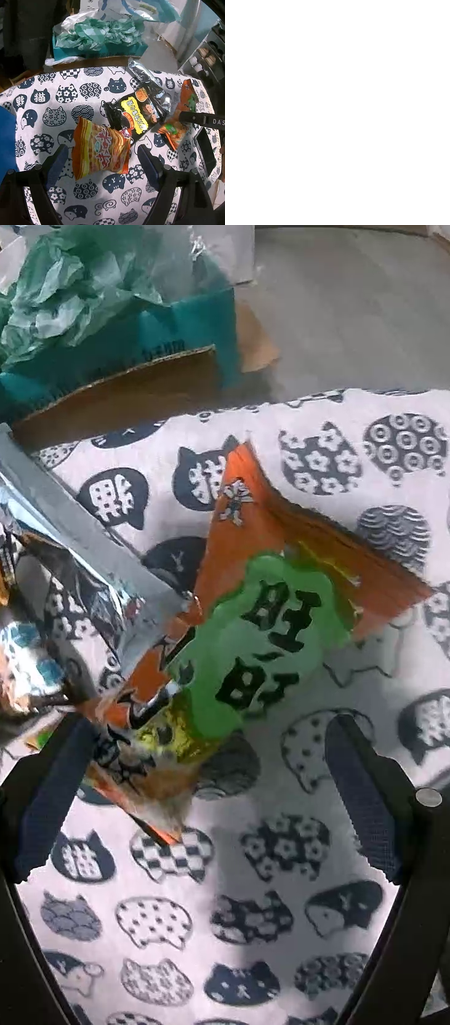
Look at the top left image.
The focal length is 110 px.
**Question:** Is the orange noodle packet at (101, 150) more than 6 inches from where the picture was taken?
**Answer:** No

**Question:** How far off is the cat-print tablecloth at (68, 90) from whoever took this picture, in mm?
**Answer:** 182 millimeters

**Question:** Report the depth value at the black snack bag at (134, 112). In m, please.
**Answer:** 0.178 meters

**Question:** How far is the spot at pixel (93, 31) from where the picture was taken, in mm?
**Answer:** 210 millimeters

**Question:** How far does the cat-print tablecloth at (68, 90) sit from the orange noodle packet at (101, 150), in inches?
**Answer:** 5.0 inches

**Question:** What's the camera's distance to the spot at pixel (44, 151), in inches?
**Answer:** 5.2 inches

